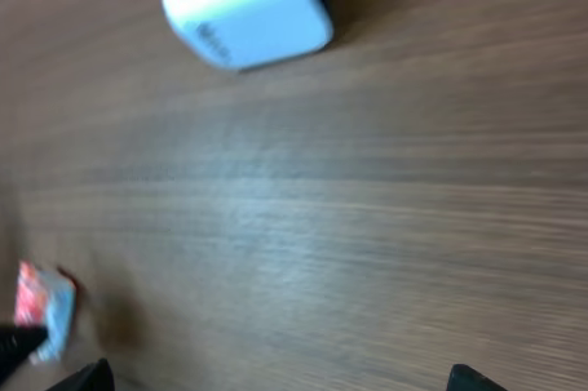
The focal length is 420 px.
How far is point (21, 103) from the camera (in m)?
0.459
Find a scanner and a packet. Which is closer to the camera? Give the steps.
Scanner: at (248, 30), depth ≈ 23.8 cm
Packet: at (43, 310), depth ≈ 35.1 cm
Compare the depths: 23.8 < 35.1
Closer to the camera: scanner
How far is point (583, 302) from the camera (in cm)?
16.9
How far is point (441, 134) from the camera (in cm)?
20.7
